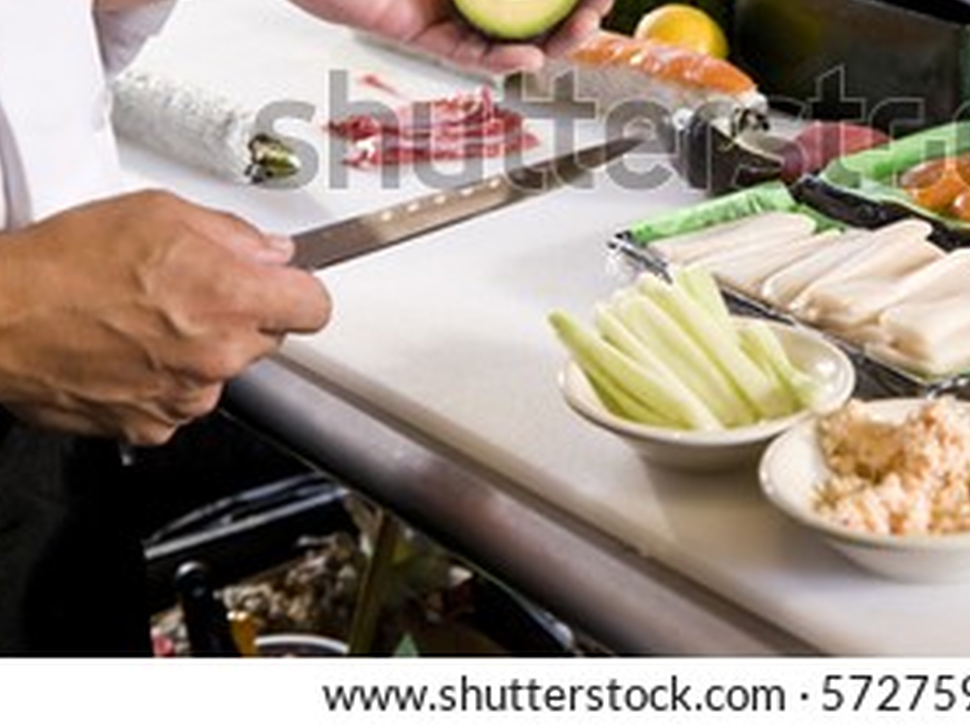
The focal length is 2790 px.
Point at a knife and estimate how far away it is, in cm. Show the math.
Location: (449, 204)
Edge pixels: (295, 257), (642, 141)
Apparent span = √((642 - 295)² + (257 - 141)²) = 366 px
True span ≈ 19.1 cm
Distance from the camera = focal length × true span / apparent span = 2790 × 19.1 / 366 = 145.6 cm
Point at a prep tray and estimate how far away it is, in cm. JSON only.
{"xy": [929, 26], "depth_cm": 150.6}
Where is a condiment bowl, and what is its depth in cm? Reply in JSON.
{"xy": [926, 551], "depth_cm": 108.1}
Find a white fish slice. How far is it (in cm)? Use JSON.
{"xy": [891, 288], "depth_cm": 126.6}
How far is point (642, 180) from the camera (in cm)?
151.7
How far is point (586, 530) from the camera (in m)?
1.162
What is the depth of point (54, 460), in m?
1.264
